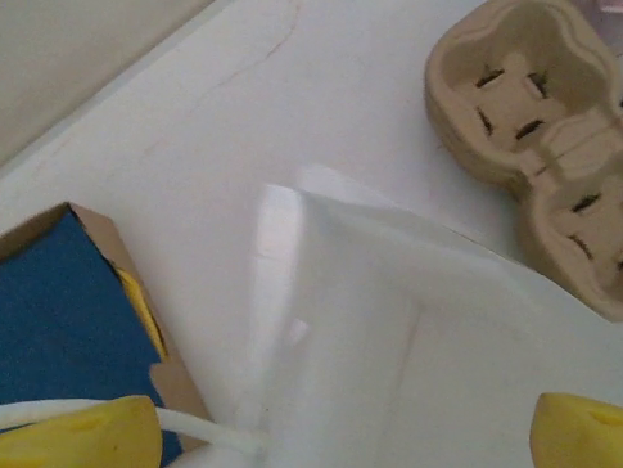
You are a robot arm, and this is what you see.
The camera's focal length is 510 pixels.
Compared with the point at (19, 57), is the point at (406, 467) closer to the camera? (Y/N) Y
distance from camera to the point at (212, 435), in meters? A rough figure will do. 0.38
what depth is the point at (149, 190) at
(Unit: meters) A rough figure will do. 0.44
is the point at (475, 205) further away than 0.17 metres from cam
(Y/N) Y
